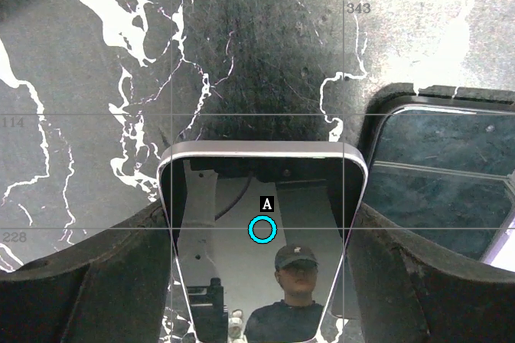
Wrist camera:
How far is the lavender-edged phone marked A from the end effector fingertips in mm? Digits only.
21

